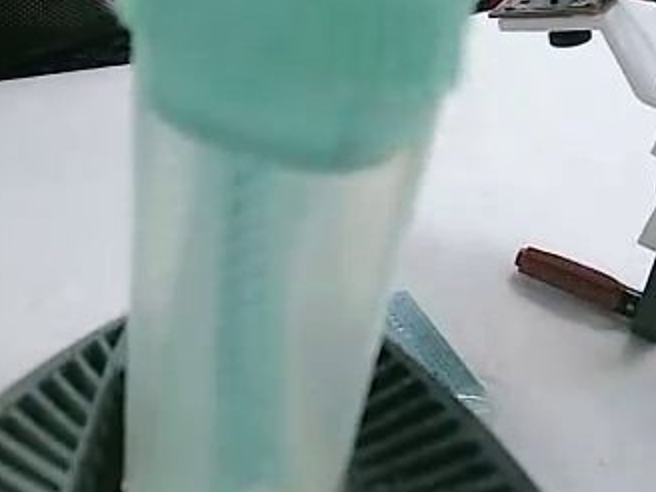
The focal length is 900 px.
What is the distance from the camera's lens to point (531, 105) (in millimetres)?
444

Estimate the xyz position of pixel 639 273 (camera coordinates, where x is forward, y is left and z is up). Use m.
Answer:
(0.357, -0.114, -0.009)

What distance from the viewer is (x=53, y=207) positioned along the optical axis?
1.199 feet

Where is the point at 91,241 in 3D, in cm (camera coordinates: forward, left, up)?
(35.0, 9.3, 0.1)

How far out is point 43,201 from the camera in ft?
1.209

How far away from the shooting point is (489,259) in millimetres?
359

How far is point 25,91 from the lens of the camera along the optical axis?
17.05 inches

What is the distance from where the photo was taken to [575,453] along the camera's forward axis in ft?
0.966

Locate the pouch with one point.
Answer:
(277, 155)

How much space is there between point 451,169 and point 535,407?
12.9cm

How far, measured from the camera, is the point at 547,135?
16.75 inches

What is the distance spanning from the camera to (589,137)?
0.426 m
